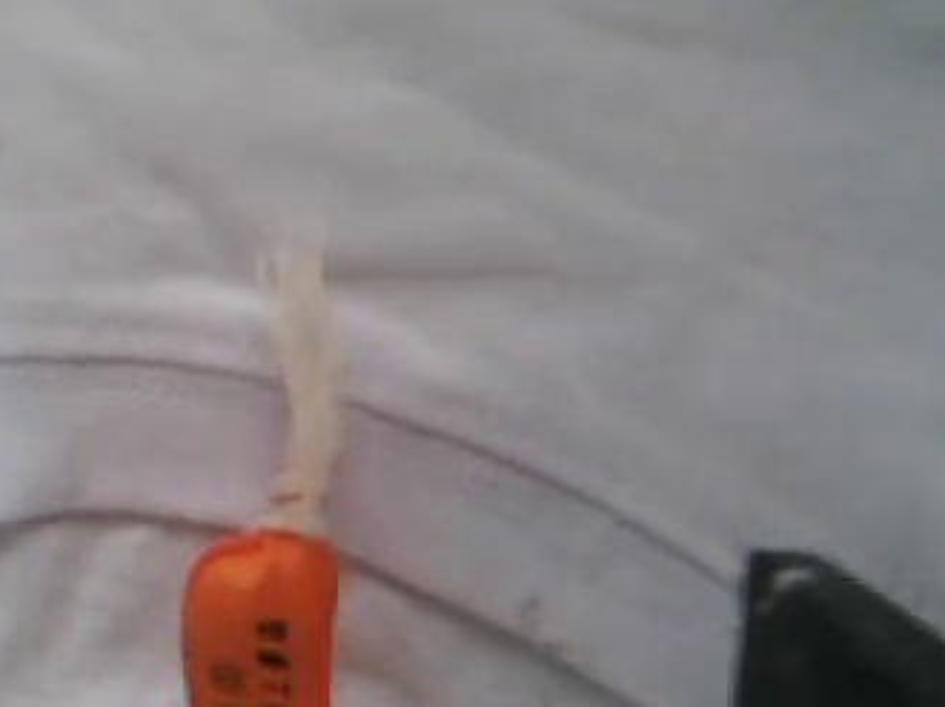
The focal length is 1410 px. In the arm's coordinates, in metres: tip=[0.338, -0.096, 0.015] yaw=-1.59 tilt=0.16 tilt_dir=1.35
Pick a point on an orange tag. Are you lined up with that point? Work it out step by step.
Orange tag: at (259, 694)
Spot straight below the gripper: (315, 616)
Offset right in the image: about -0.005 m
Offset up in the image: about -0.010 m
Image right, in the arm's axes = (cos(yaw), sin(yaw)) = (cos(-1.59), sin(-1.59)) = (-0.019, -1.000)
Image up, in the arm's axes = (-sin(yaw), cos(yaw)) = (1.000, -0.019)
Move = offset right * image right + offset up * image up = -0.005 * (-0.019, -1.000) + (-0.010) * (1.000, -0.019) = (-0.010, 0.005) m
Goal = tip + move = (0.338, -0.096) + (-0.010, 0.005) = (0.328, -0.091) m
Length of the move = sqrt((-0.010)^2 + 0.005^2) = 0.011 m
Lined up (within 0.02 m)? 0.011 < 0.02, so yes
